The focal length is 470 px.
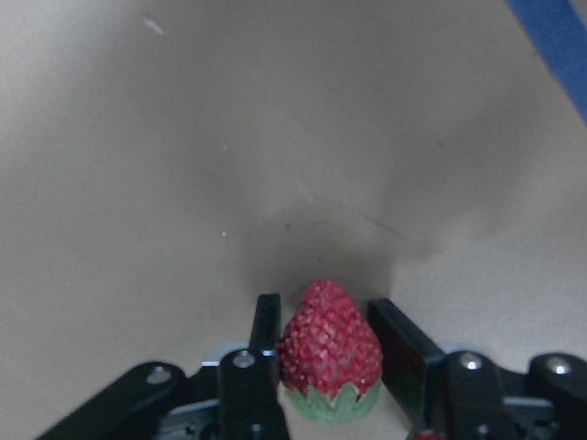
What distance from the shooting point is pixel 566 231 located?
4.88 inches

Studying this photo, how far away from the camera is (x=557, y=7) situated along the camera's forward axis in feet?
0.33

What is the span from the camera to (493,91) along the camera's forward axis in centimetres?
11.1

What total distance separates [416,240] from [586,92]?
0.181 ft

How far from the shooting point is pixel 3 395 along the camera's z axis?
0.22 m

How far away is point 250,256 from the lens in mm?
150

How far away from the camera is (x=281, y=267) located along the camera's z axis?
150 millimetres

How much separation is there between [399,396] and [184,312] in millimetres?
79

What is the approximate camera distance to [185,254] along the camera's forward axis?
0.15 metres

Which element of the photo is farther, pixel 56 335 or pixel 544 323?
pixel 56 335

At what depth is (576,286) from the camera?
0.430 ft

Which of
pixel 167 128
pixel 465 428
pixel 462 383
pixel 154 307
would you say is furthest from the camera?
pixel 154 307

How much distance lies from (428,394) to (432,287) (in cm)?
3.2

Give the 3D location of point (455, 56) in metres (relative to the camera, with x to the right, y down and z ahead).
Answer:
(0.038, -0.038, 0.109)

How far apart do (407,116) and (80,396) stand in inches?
7.22

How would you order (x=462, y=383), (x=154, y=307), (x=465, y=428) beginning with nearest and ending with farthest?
(x=465, y=428) < (x=462, y=383) < (x=154, y=307)

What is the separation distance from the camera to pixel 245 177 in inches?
5.38

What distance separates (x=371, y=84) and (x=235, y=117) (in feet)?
0.12

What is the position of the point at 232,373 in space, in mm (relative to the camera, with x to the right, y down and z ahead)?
(-13, 33, 102)

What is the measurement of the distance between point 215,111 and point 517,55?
0.08 m

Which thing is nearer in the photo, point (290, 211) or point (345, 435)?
point (290, 211)

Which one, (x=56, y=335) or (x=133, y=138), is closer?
(x=133, y=138)

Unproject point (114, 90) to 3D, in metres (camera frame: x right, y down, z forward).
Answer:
(-0.051, -0.037, 0.132)
